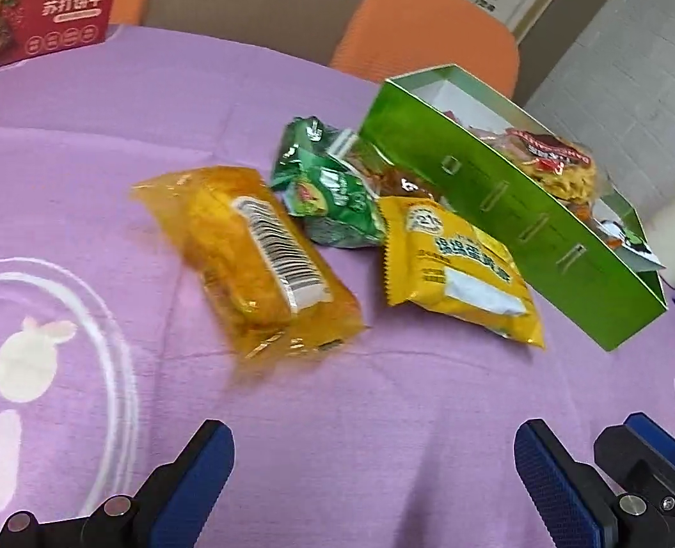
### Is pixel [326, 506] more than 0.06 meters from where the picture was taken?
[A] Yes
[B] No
A

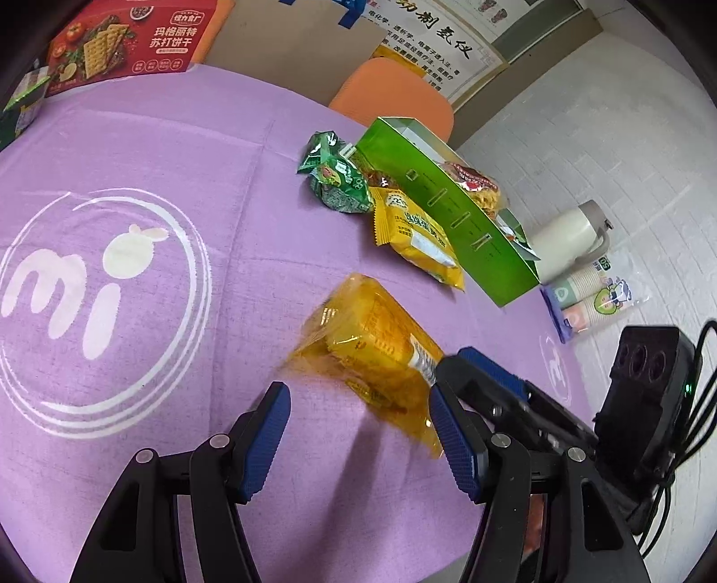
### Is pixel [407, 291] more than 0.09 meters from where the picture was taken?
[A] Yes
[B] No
A

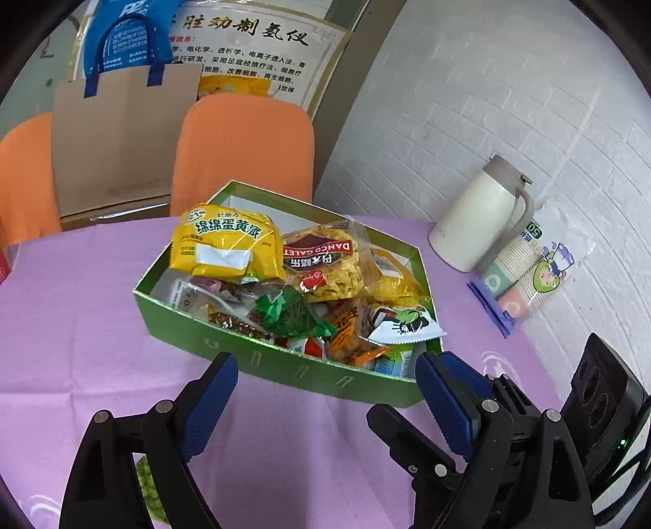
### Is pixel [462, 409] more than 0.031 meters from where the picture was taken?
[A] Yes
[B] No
A

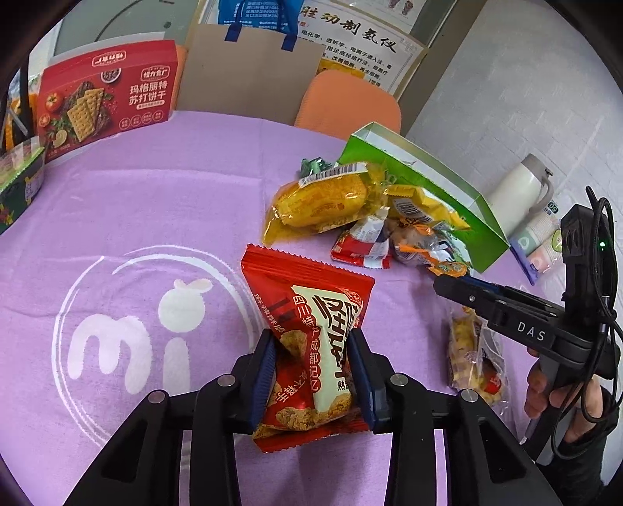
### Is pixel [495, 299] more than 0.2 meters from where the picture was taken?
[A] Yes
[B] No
B

